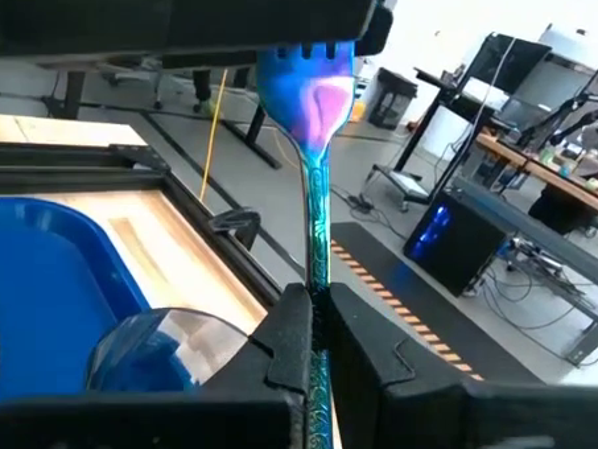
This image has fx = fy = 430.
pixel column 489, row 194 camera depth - 2.68 m
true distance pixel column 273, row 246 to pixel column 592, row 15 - 3.69 m
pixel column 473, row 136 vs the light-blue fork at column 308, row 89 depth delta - 2.97 m
